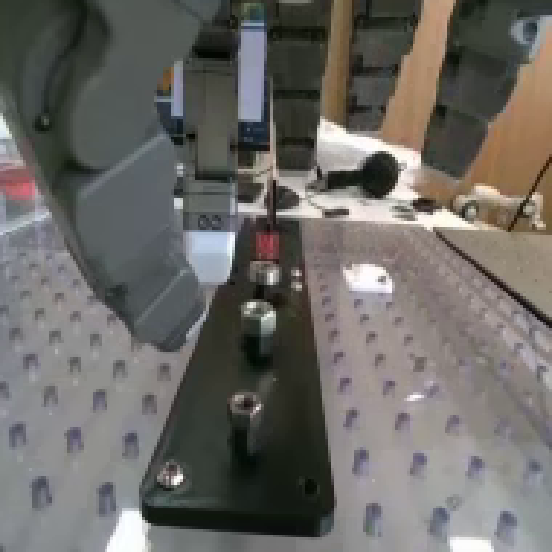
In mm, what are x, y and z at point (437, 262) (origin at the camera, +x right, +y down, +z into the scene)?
(169, -10, 415)

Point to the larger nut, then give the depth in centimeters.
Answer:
(260,321), 21.6 centimeters

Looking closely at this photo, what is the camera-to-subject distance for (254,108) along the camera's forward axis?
3.829 ft

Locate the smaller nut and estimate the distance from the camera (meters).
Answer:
(245, 414), 0.155 meters

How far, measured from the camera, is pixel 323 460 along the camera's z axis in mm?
157

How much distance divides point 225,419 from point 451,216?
3.124ft

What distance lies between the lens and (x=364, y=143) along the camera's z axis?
4.059ft

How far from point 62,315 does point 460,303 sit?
30.1 cm

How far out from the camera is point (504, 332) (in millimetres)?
282

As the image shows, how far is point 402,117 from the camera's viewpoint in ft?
8.56

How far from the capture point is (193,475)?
148mm

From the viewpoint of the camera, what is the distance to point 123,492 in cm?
15.0

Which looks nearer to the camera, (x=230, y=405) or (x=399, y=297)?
(x=230, y=405)

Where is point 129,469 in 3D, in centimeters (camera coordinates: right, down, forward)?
(-5.9, 5.9, 16.0)

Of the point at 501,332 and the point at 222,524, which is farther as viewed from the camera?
the point at 501,332

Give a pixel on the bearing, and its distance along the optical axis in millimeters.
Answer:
(265, 274), 284 millimeters

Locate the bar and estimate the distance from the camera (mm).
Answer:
[274, 489], 145 mm

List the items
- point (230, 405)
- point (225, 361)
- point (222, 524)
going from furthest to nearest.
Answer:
point (225, 361)
point (230, 405)
point (222, 524)

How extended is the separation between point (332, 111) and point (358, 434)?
2776mm

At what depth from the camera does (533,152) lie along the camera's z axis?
276.5 centimetres

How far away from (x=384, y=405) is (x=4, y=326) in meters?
0.23
